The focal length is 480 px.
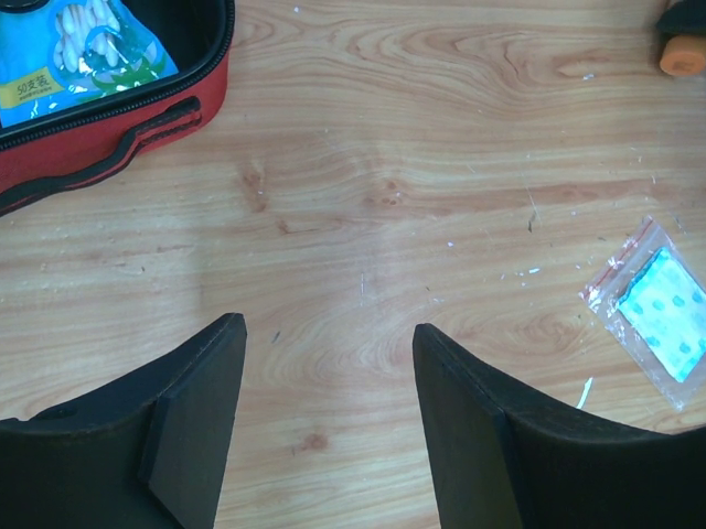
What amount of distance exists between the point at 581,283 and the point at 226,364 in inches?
12.53

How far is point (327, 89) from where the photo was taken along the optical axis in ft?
1.012

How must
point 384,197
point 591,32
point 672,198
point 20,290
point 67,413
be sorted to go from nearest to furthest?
1. point 67,413
2. point 20,290
3. point 384,197
4. point 591,32
5. point 672,198

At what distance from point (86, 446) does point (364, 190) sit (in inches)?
10.85

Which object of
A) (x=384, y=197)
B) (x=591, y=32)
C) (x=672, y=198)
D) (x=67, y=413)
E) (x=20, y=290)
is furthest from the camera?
(x=672, y=198)

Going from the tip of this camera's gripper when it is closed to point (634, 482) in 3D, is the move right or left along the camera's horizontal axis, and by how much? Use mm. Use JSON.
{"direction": "right", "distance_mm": 36}

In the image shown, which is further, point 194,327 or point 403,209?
point 403,209

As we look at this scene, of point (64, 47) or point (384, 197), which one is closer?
point (64, 47)

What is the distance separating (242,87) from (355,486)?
0.887ft

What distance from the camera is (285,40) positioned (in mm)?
300

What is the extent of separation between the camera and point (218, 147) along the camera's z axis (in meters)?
0.290

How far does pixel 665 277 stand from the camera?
0.382 metres

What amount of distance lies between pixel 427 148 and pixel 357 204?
0.063 m

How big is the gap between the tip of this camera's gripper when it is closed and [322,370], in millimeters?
170

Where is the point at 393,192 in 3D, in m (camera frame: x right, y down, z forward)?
(0.027, -0.048, 0.323)

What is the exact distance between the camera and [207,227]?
289 millimetres

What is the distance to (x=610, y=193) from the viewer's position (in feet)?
1.220

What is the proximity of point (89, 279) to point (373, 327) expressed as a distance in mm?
178

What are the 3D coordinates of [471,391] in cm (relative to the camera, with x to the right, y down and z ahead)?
(2.2, 2.4, 9.0)

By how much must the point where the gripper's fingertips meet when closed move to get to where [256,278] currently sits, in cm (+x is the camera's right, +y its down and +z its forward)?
(-5.3, -1.1, 14.9)

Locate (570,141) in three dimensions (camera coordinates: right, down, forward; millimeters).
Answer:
(161, -91, 361)

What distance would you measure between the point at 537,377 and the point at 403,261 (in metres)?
0.137

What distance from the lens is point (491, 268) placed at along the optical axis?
344mm

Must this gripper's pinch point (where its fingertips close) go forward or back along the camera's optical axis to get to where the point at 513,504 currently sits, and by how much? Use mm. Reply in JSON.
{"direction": "back", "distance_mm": 81}

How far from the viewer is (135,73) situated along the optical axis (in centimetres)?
24.6

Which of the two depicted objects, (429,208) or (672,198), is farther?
(672,198)

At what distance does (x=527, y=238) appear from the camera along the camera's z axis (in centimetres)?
35.2
